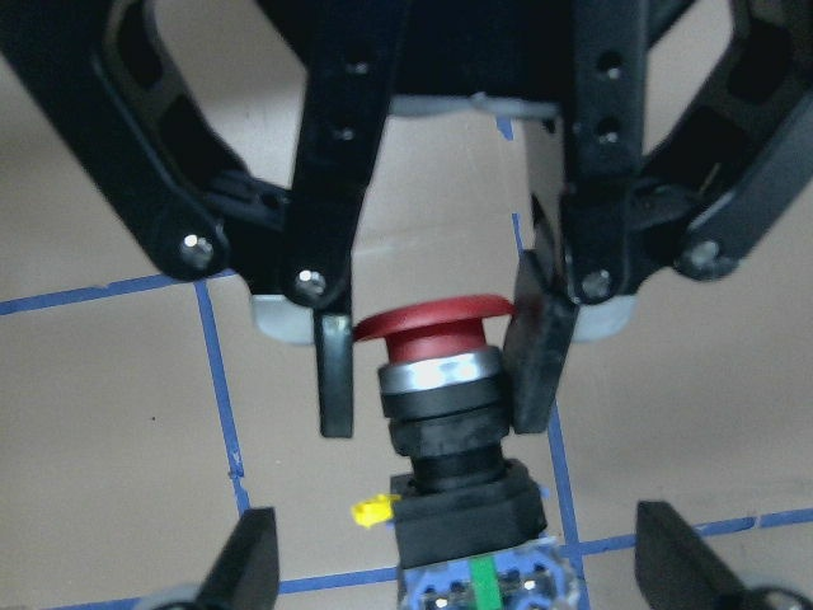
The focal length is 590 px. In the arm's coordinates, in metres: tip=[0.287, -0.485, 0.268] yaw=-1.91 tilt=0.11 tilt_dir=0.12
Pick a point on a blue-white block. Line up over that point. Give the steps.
Blue-white block: at (489, 587)
Where the gripper would land: (452, 517)
Error right in the picture: about 0.007 m
Error up in the picture: about -0.002 m
Picture right, in the arm's axes = (cos(yaw), sin(yaw)) = (cos(-1.91), sin(-1.91)) = (-0.333, -0.943)
Picture up, in the arm's axes = (-sin(yaw), cos(yaw)) = (0.943, -0.333)
Move = error right * picture right + error up * picture up = 0.007 * (-0.333, -0.943) + (-0.002) * (0.943, -0.333) = (-0.004, -0.006) m
Goal = tip + move = (0.287, -0.485) + (-0.004, -0.006) = (0.283, -0.491) m
Distance to move = sqrt((-0.004)^2 + (-0.006)^2) = 0.007 m
Lined up before moving (within 0.02 m)? 0.007 < 0.02, so yes
